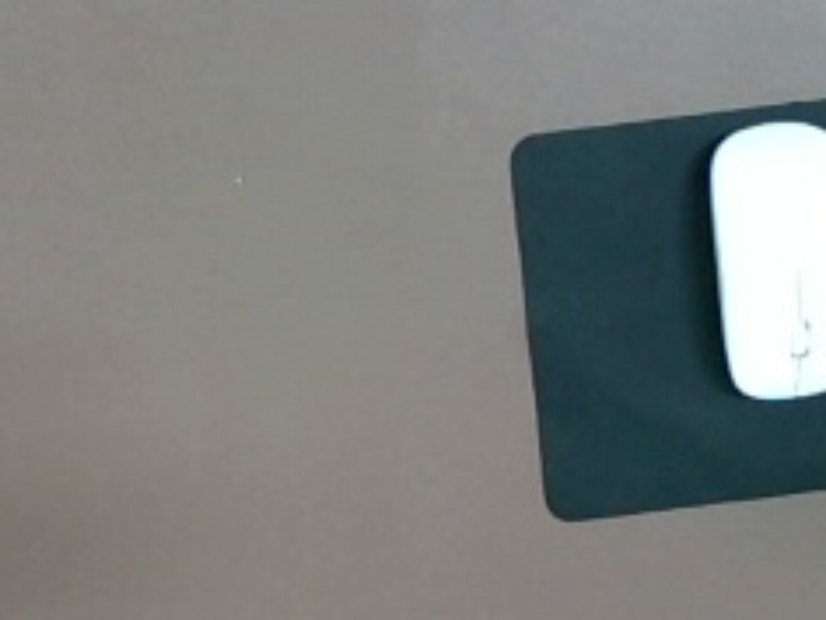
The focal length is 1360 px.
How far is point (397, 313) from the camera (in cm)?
55.4
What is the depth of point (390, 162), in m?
0.547
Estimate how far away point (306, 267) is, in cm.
55.2
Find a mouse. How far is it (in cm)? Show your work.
Position in the image: (785, 190)
Opposite edges: (778, 124), (804, 396)
Size in the image = √((804 − 778)² + (396 − 124)²) = 273 px
True size ≈ 11.2 cm
Distance = focal length × true size / size in the image = 1360 × 11.2 / 273 = 55.8 cm
